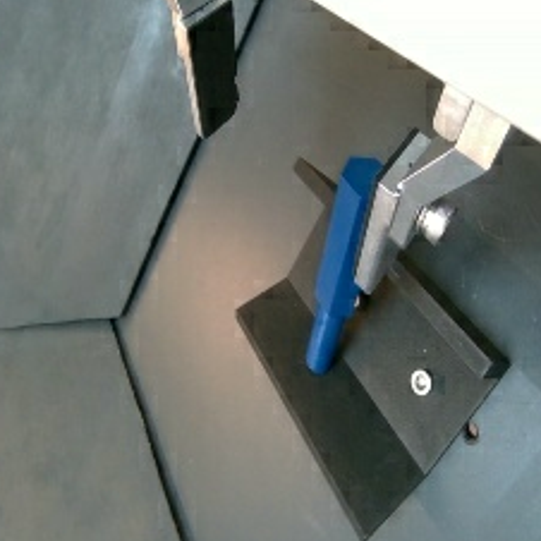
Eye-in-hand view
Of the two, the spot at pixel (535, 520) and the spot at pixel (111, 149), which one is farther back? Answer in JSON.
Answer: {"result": "spot at pixel (111, 149)"}
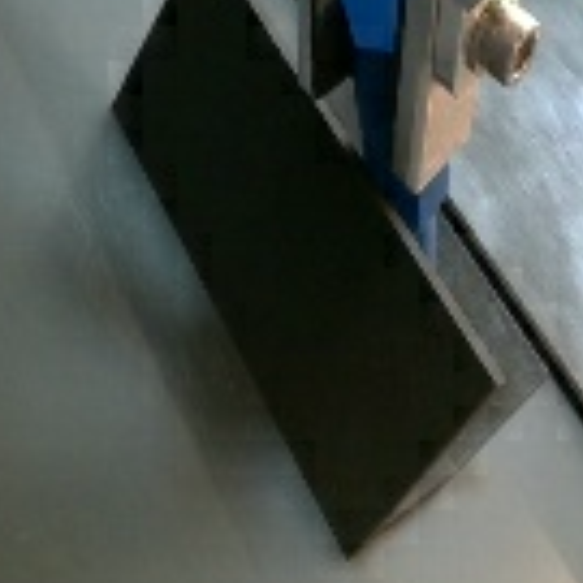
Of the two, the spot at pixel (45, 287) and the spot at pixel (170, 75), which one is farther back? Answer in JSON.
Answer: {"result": "spot at pixel (170, 75)"}
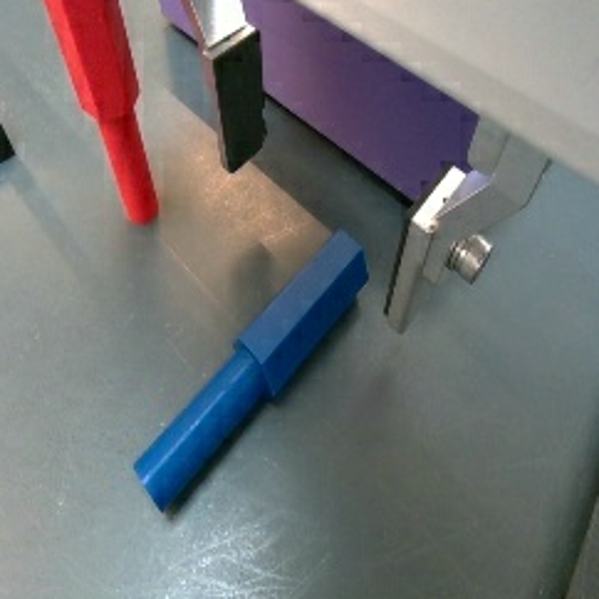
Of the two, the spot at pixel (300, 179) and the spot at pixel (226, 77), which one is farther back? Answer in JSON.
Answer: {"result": "spot at pixel (300, 179)"}
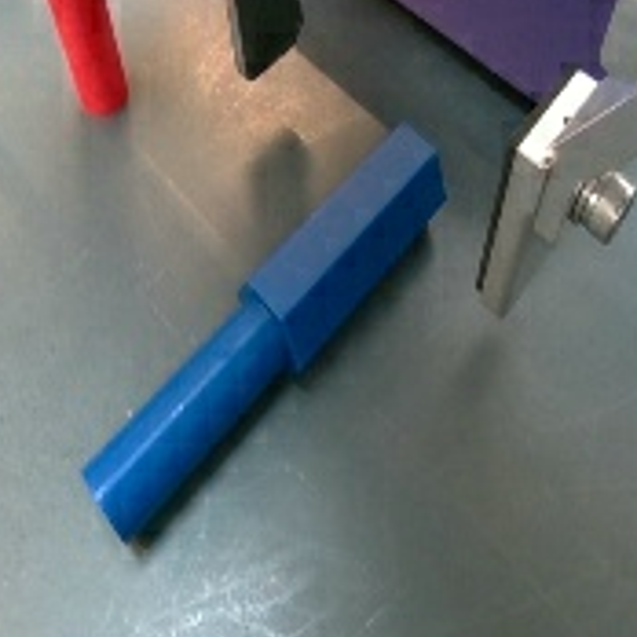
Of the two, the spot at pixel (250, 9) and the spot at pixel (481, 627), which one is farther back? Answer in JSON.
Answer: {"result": "spot at pixel (250, 9)"}
